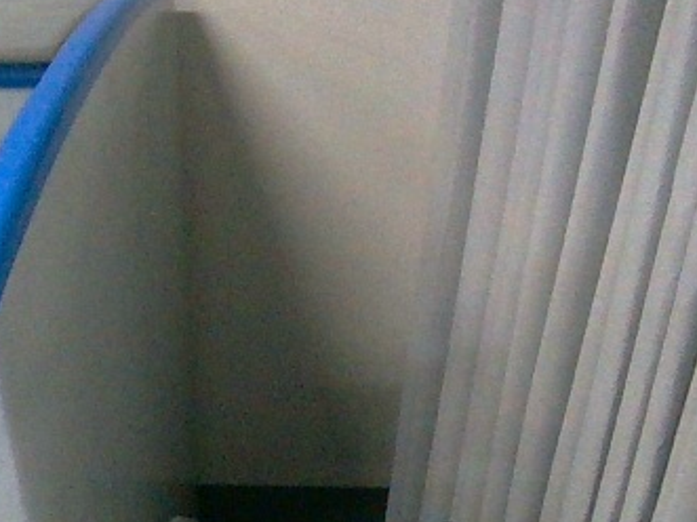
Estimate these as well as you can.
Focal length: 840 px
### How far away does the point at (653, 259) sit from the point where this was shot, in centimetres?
51.5 centimetres

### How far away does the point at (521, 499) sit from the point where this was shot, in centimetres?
68.3 centimetres

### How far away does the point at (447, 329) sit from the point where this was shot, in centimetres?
81.1 centimetres

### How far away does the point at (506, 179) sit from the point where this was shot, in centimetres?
69.6 centimetres

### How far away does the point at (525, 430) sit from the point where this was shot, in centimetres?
66.8 centimetres

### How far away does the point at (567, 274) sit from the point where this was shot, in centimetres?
60.1 centimetres

